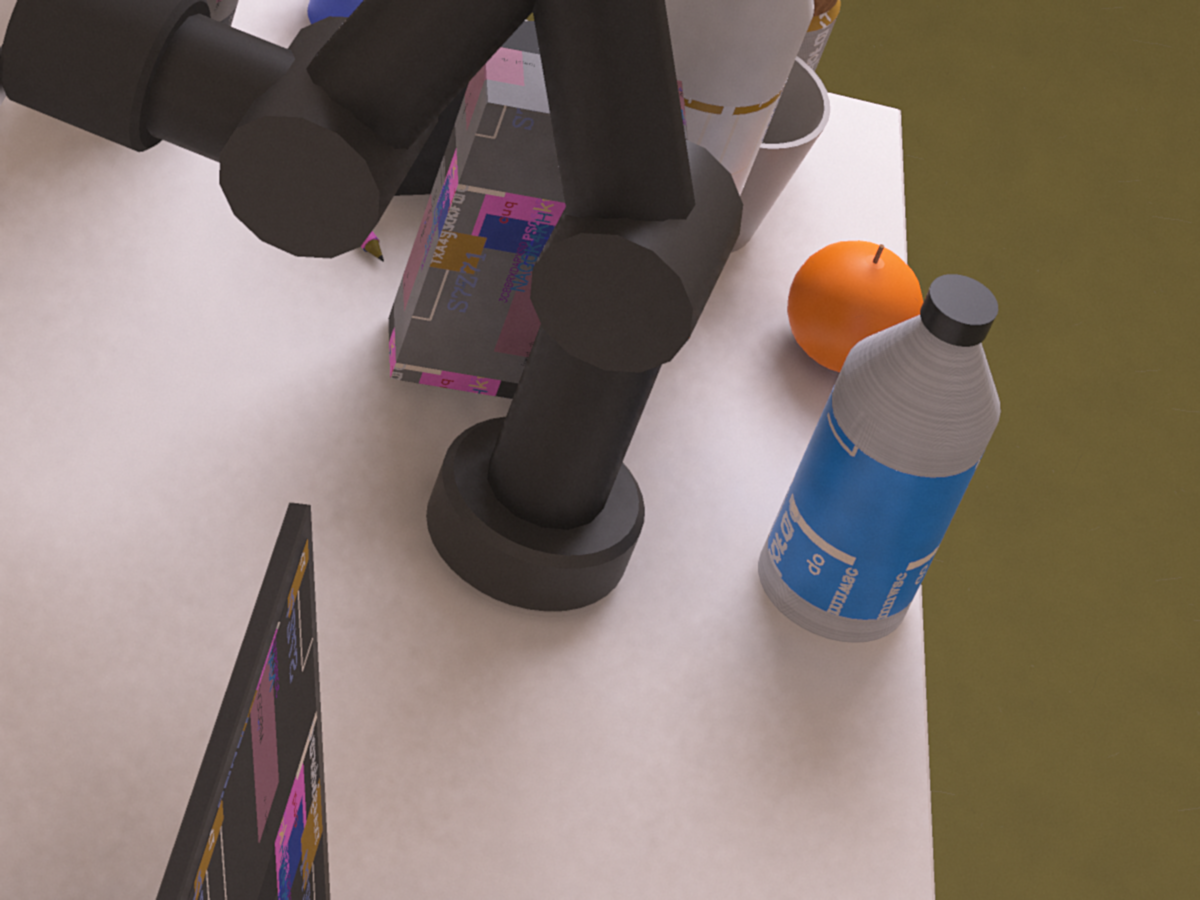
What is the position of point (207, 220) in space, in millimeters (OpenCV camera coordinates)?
(-178, -104, 2054)

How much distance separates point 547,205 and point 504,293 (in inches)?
2.12

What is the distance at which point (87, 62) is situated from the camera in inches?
71.51

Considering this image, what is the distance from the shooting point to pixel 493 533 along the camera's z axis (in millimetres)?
1913

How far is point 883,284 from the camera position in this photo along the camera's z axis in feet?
6.783

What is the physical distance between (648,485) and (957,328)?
0.197m

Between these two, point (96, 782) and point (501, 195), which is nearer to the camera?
point (96, 782)

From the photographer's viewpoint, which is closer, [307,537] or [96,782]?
[307,537]

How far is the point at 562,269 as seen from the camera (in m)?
1.819

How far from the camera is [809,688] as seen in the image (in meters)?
1.950

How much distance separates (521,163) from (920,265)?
67.01 inches

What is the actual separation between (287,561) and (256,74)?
0.928ft

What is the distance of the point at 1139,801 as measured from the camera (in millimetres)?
3245

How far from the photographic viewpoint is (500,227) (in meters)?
1.953

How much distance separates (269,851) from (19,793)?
19.2 cm

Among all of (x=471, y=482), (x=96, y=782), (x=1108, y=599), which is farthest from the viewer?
(x=1108, y=599)

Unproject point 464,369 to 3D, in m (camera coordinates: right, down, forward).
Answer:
(-0.060, -0.036, 2.011)

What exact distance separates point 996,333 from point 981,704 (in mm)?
411

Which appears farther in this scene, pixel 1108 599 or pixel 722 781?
pixel 1108 599

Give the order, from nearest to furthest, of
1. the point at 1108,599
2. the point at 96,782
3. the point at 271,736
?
the point at 271,736 < the point at 96,782 < the point at 1108,599

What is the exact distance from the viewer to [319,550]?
192.5cm

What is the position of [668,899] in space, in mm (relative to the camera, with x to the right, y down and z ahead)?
(28, 182, 1841)

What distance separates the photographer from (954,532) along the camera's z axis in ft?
11.130
